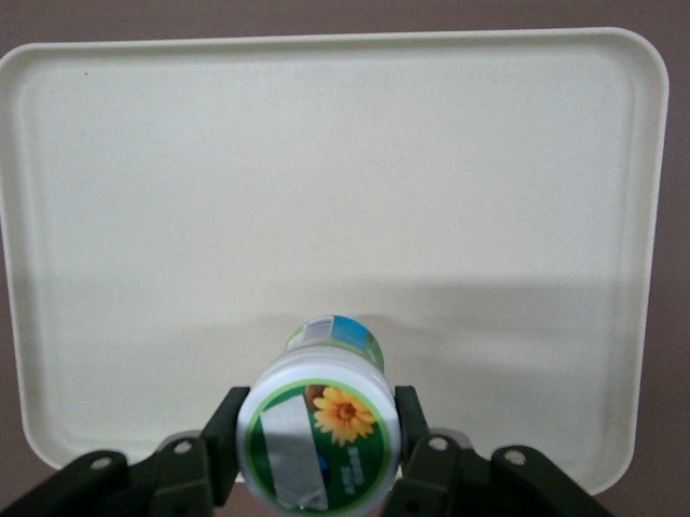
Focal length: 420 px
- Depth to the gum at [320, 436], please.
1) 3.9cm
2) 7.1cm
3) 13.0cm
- 3
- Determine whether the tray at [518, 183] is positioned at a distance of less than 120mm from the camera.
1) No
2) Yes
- 1
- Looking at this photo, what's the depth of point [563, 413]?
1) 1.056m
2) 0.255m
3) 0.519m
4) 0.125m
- 2
